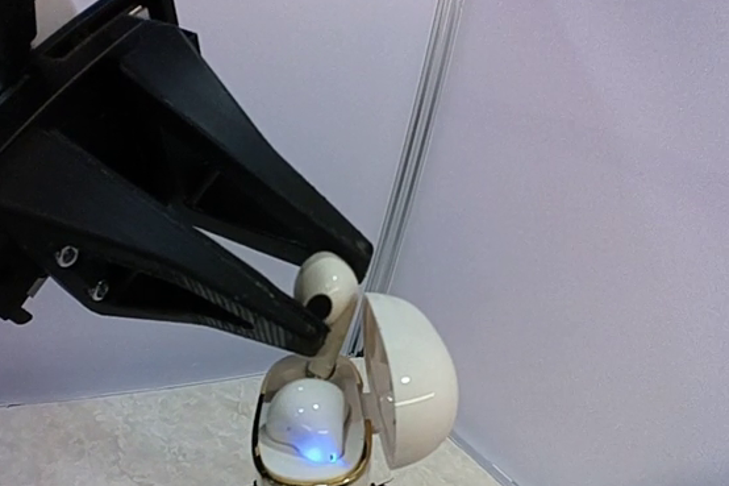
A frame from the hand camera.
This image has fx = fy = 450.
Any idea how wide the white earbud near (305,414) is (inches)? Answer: 0.5
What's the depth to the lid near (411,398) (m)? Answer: 0.072
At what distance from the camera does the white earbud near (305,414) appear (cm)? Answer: 7.4
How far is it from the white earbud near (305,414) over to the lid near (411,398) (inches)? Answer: 0.7
